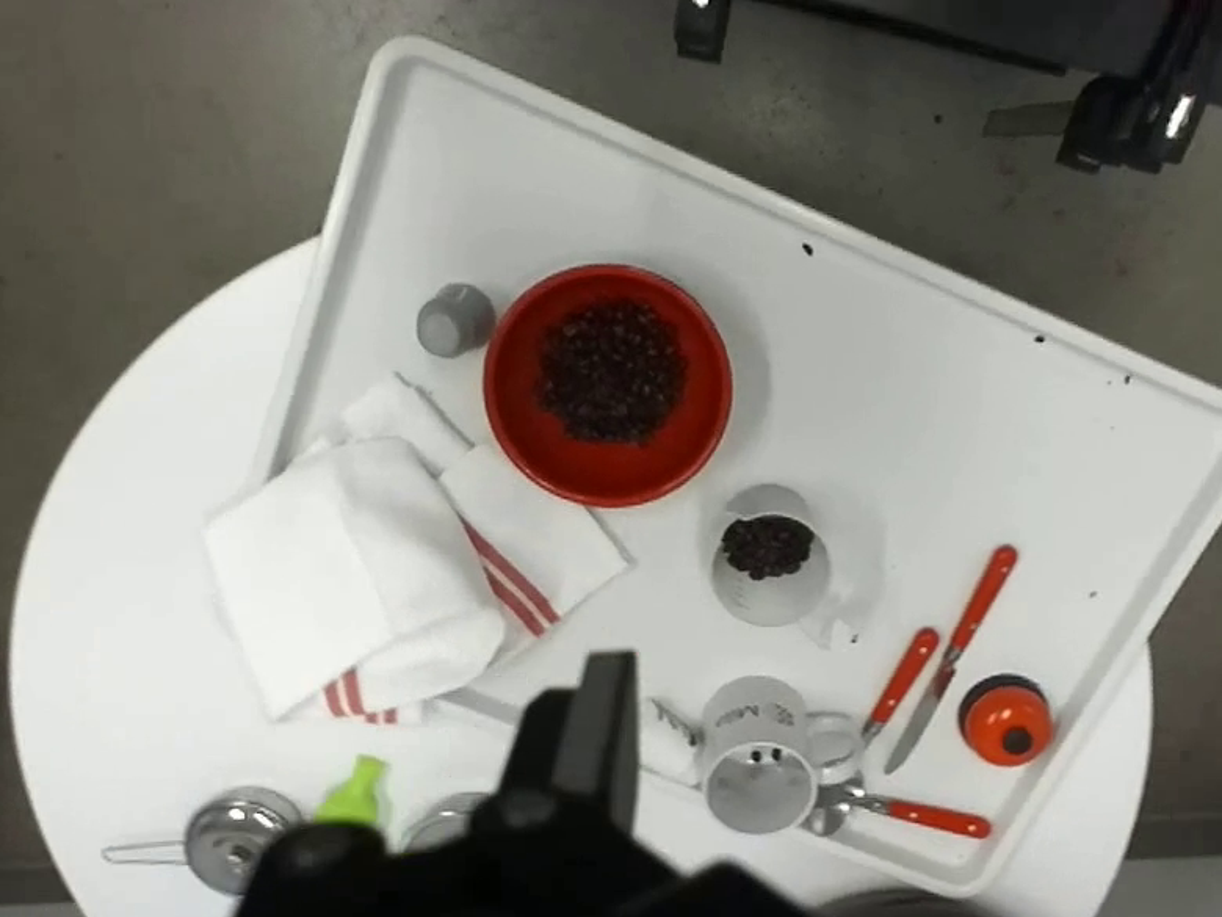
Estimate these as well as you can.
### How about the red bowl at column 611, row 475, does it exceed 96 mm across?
yes

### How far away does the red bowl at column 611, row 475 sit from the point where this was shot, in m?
0.813

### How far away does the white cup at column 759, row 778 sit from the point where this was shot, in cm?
86.3

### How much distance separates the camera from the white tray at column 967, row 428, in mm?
817

